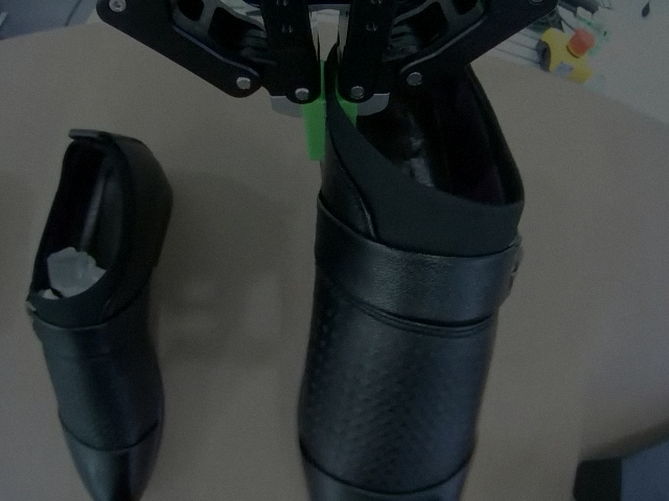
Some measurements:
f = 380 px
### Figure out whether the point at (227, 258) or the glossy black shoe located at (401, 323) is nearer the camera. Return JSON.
{"estimate": "glossy black shoe located at (401, 323)"}

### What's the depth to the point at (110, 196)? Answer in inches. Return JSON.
{"estimate_in": 9.2}

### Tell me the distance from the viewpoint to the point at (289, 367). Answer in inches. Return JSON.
{"estimate_in": 10.2}

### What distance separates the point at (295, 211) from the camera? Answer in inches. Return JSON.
{"estimate_in": 11.2}

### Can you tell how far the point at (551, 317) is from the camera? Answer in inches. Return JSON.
{"estimate_in": 11.2}

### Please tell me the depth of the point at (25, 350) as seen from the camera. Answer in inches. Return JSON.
{"estimate_in": 9.4}

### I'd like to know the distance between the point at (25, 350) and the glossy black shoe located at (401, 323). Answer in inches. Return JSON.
{"estimate_in": 12.6}

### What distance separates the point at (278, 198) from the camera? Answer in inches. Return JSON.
{"estimate_in": 11.2}

